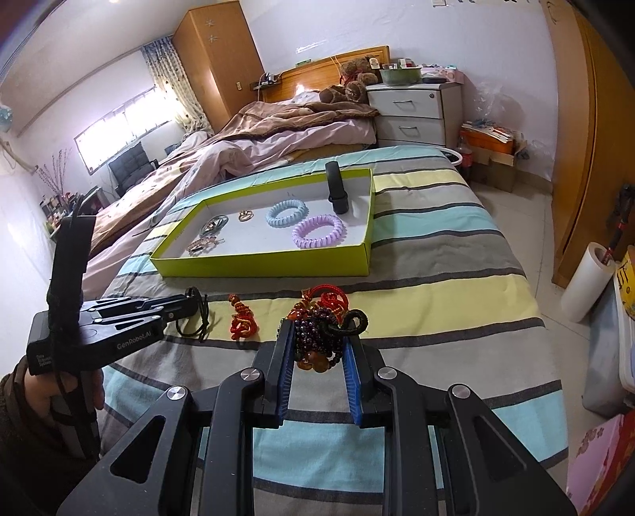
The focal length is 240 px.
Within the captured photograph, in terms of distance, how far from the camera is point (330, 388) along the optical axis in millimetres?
142

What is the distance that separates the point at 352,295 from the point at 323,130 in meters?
0.99

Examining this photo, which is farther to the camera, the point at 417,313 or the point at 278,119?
the point at 278,119

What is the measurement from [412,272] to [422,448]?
160mm

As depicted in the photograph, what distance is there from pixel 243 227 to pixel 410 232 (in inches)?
8.40

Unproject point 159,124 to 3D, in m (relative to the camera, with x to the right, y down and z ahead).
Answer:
(-1.851, -1.678, 2.090)

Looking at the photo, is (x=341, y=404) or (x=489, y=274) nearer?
(x=341, y=404)

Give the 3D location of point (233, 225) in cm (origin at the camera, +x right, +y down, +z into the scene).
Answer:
(-11.6, -5.8, 33.2)

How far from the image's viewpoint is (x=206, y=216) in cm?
37.8

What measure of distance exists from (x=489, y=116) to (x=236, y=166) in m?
1.35

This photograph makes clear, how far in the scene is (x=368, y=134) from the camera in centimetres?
108.1

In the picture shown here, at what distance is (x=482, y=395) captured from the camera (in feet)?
0.35

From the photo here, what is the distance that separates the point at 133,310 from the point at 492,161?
1.47 meters

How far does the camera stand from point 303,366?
114 mm

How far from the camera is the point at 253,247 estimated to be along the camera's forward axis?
27.6 cm

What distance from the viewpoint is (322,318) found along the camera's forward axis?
11.4cm

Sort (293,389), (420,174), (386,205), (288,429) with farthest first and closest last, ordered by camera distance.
1. (420,174)
2. (386,205)
3. (293,389)
4. (288,429)

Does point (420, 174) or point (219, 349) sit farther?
point (420, 174)

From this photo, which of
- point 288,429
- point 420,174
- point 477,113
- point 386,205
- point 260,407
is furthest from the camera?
point 477,113

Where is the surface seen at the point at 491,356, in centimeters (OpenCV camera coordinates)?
(11.5, 5.8, 12.1)

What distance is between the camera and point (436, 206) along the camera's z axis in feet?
0.80

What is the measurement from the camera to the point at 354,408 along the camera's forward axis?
0.233ft

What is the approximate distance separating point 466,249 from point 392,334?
10.7cm
